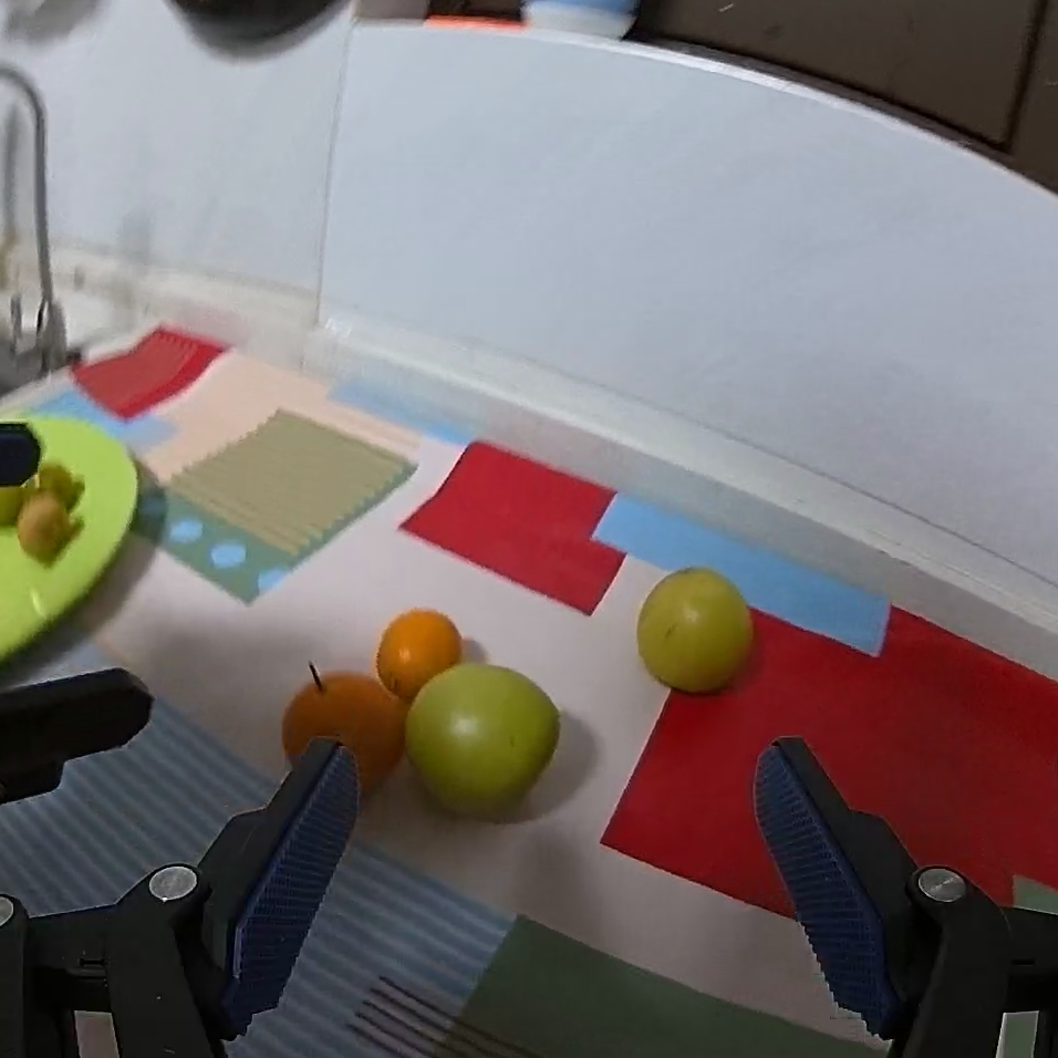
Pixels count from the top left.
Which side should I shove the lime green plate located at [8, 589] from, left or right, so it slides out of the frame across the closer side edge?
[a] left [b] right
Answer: [b] right
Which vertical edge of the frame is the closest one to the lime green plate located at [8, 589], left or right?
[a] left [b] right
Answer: [a] left
